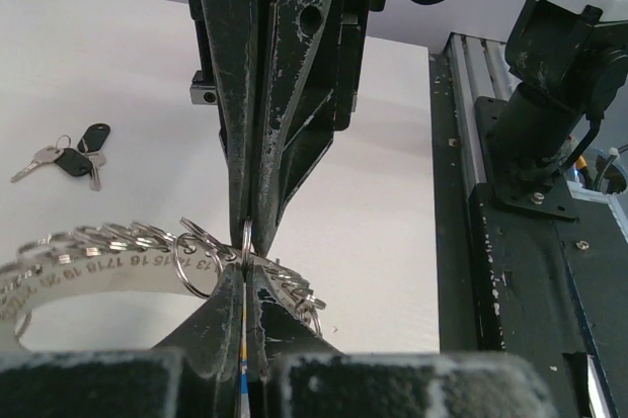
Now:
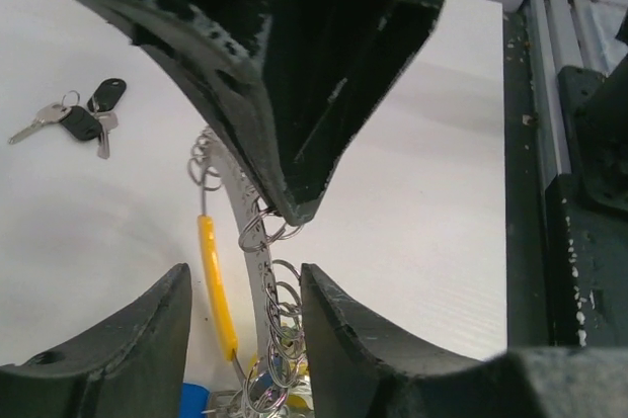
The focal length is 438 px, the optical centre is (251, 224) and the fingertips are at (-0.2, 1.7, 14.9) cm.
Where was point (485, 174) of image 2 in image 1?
[419, 187]
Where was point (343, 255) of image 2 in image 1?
[307, 258]
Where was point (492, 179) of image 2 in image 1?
[424, 191]
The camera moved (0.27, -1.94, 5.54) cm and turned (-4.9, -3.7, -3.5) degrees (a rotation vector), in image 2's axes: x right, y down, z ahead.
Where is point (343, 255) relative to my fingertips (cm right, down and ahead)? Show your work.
Same point in image 1: (307, 258)
Lens distortion: small
Without the rotation = (307, 258) rotated by (4.9, 3.7, 3.5) degrees = (335, 225)
Disparity in y = 225 - 255 = -30 px
Pixels from centre = 225 - 224 = 1 px
Depth = (focal length * move down - pixels from centre * move ahead) / disparity = (438 * (-1.94) - 1 * 5.54) / (-30) = (-849.72 - 5.54) / (-30) = -855.26 / (-30) = 28.5 cm
Right of the camera = (x - centre x) * depth / focal length = (343 - 251) * 28.5 / 438 = 6.0 cm
Down from the camera = (y - centre y) * depth / focal length = (255 - 224) * 28.5 / 438 = 2.0 cm
From the fingertips = (right, down, depth) - fingertips = (6.0, 2.0, 28.5) - (-0.2, 1.7, 14.9) = (6.2, 0.3, 13.6) cm
Between the fingers? no
